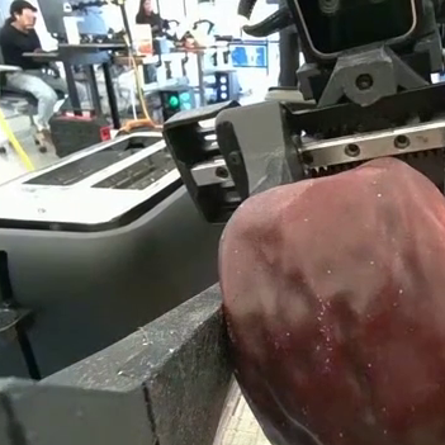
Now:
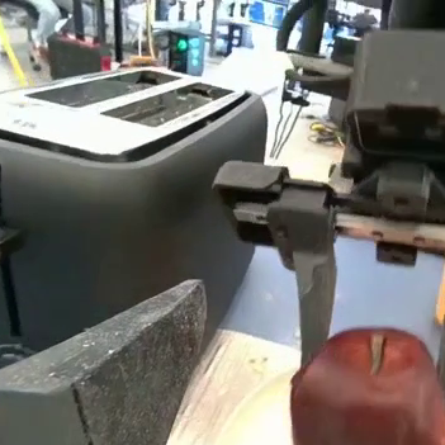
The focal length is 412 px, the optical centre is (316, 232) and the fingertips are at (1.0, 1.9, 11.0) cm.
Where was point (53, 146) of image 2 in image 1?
[51, 225]
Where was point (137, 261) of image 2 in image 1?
[143, 318]
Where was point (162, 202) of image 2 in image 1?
[156, 259]
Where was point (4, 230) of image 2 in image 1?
[17, 310]
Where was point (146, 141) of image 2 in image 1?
[135, 204]
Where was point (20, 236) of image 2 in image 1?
[33, 314]
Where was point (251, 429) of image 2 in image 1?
out of view
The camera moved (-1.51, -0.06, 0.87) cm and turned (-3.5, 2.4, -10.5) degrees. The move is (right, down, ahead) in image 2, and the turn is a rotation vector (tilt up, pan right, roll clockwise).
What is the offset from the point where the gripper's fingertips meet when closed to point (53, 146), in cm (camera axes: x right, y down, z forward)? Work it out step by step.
Match in image 1: (51, 225)
Lens distortion: small
Without the rotation = (51, 225) rotated by (3.5, -2.4, 10.5) degrees = (32, 148)
Disparity in x = 32 − 53 = -21 px
Pixels from centre = 32 − 316 = -284 px
Depth = (focal length × move right − pixels from centre × move ahead) / disparity = (412 × (-1.51) − (-284) × 0.87) / (-21) = (-622.12 − (-247.08)) / (-21) = -375.04 / (-21) = 17.9 cm
Right of the camera = (x − centre x) × depth / focal length = (53 − 316) × 17.9 / 412 = -11.4 cm
Down from the camera = (y − centre y) × depth / focal length = (146 − 232) × 17.9 / 412 = -3.7 cm
From the fingertips = (right, down, depth) − fingertips = (-11.4, -3.7, 17.9) − (1.0, 1.9, 11.0) = (-12.4, -5.6, 6.9) cm
Between the fingers? no
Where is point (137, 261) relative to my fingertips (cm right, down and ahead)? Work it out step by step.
Match in image 1: (143, 318)
Lens distortion: small
Without the rotation = (143, 318) rotated by (3.5, -2.4, 10.5) degrees = (113, 259)
Disparity in x = 113 − 137 = -24 px
Pixels from centre = 113 − 316 = -203 px
Depth = (focal length × move right − pixels from centre × move ahead) / disparity = (412 × (-1.51) − (-203) × 0.87) / (-24) = (-622.12 − (-176.61)) / (-24) = -445.51 / (-24) = 18.6 cm
Right of the camera = (x − centre x) × depth / focal length = (137 − 316) × 18.6 / 412 = -8.1 cm
Down from the camera = (y − centre y) × depth / focal length = (261 − 232) × 18.6 / 412 = 1.3 cm
From the fingertips = (right, down, depth) − fingertips = (-8.1, 1.3, 18.6) − (1.0, 1.9, 11.0) = (-9.1, -0.6, 7.6) cm
Between the fingers? no
